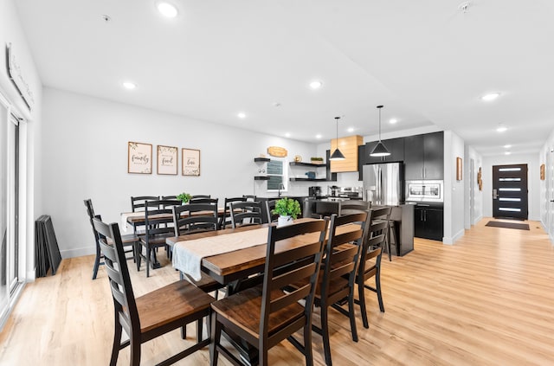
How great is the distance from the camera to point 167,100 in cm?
430

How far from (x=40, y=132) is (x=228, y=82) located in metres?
2.80

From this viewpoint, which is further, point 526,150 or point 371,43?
point 526,150

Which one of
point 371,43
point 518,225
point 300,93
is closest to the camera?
point 371,43

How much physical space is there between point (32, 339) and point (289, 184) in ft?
20.3

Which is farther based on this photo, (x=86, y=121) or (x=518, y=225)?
(x=518, y=225)

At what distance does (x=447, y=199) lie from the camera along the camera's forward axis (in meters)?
5.32

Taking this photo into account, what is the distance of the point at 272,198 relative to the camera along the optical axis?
6703 mm

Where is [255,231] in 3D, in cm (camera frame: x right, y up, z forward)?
(-20, -45, 228)

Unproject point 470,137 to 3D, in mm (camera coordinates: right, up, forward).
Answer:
(4657, 1104, 5973)

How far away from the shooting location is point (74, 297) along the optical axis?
2604 mm

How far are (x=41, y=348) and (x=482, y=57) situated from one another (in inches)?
173

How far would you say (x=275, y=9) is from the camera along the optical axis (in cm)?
204

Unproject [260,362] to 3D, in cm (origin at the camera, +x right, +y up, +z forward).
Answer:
(-8, -89, 124)

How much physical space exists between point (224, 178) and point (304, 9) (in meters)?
4.45

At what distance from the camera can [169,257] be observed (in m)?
3.88

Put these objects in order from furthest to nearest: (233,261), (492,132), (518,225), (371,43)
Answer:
1. (518,225)
2. (492,132)
3. (371,43)
4. (233,261)

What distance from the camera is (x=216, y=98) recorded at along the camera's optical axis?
4160 mm

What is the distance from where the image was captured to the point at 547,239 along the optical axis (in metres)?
5.70

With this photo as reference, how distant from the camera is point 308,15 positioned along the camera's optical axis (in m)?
1.84

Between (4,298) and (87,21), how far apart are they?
2.66 meters

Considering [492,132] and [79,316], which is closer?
[79,316]

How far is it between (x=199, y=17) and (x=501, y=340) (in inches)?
143
